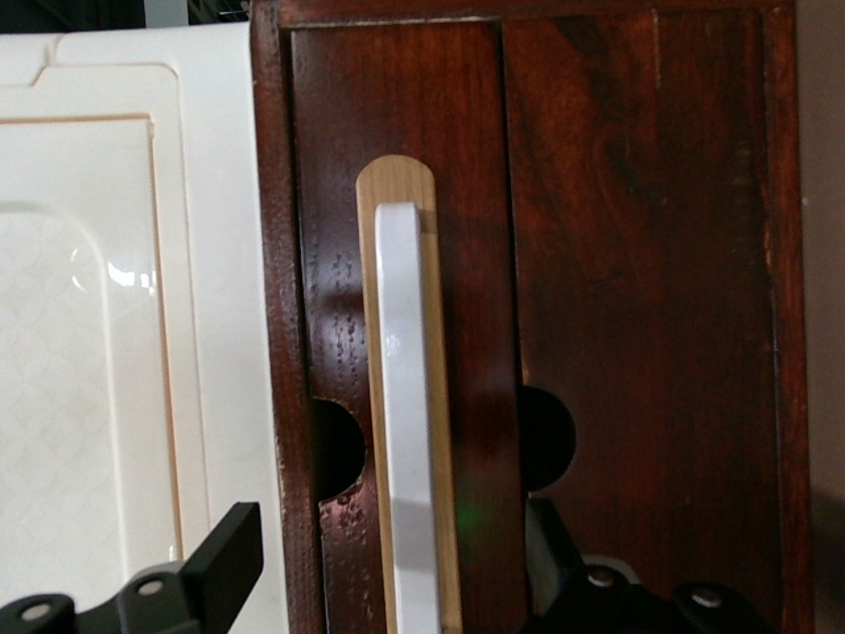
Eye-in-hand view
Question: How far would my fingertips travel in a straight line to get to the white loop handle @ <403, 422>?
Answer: 0.9 in

